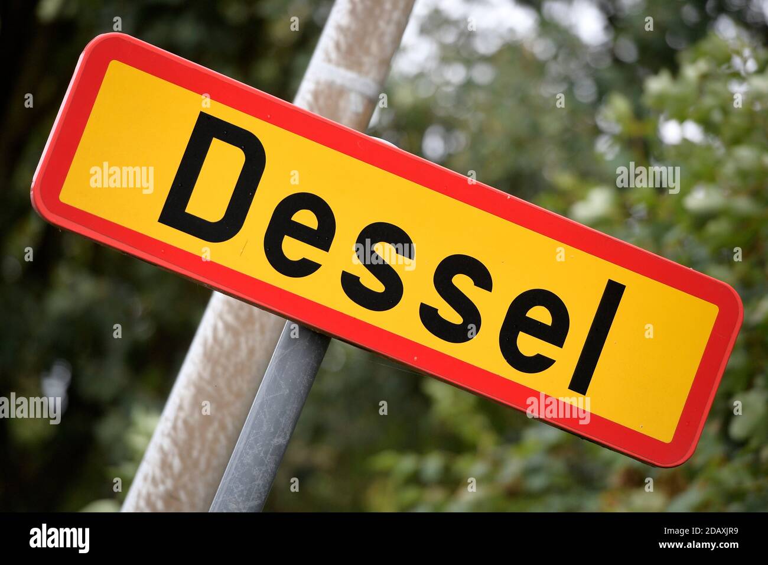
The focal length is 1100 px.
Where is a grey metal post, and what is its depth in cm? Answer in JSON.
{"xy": [270, 419], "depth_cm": 145.4}
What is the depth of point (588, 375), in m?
1.549
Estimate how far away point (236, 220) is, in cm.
152.8
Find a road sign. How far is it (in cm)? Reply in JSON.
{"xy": [387, 249], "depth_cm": 154.6}
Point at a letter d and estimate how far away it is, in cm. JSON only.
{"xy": [192, 171], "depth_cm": 153.3}
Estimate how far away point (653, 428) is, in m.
1.549
